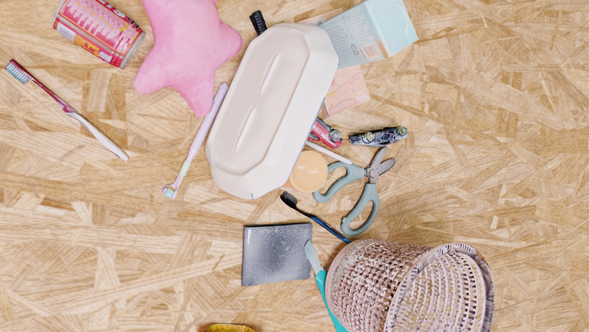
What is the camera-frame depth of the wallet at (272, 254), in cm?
68.6
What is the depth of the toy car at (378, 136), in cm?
71.9
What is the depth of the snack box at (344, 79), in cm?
68.9
